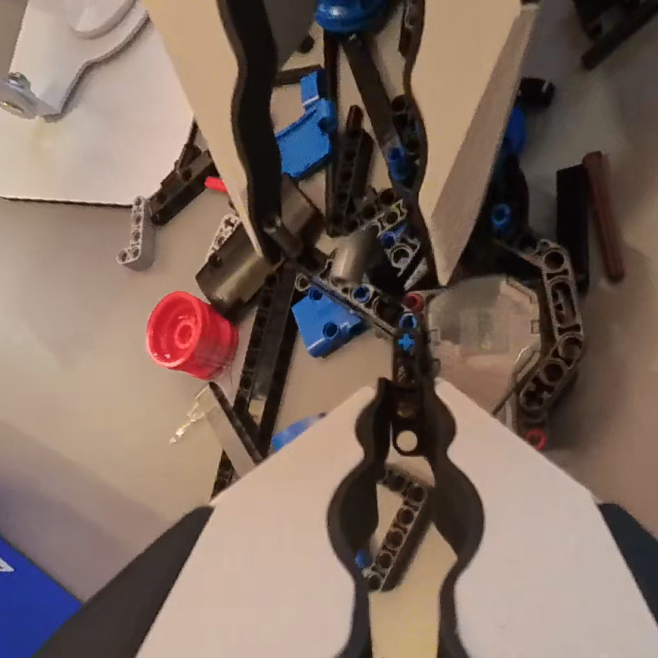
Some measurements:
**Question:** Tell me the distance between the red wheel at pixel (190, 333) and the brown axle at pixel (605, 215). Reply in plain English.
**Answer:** Between the red wheel at pixel (190, 333) and the brown axle at pixel (605, 215), the distance is 0.16 m.

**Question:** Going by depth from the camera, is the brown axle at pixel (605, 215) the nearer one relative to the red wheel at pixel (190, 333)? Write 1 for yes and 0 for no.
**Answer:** 1

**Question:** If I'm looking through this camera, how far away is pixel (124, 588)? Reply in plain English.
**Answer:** Pixel (124, 588) appears at a camera distance of 0.08 m.

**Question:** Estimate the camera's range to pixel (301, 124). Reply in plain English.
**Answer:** Measured from the camera, pixel (301, 124) is 0.27 m away.

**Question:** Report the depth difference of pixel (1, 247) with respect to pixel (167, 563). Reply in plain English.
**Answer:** Measured from the camera, pixel (1, 247) sits behind pixel (167, 563) by 0.30 m.

